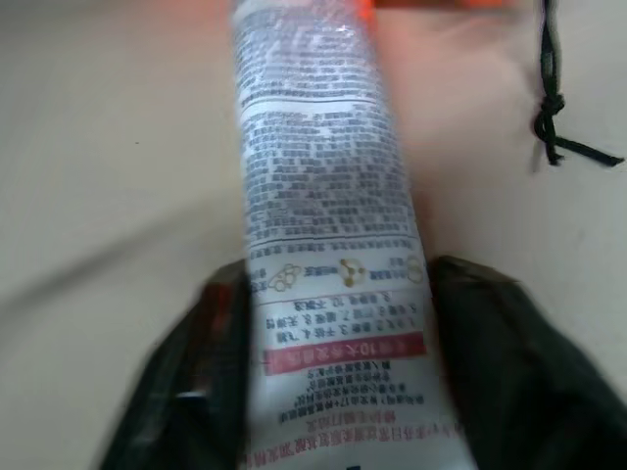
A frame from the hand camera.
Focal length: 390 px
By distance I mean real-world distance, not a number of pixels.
distance from point <457, 141> to point <442, 242>: 0.035 metres.
Euclidean point <558, 341>–point <491, 213>: 0.048 metres.
point <120, 264> depth (from camera): 0.101 metres.
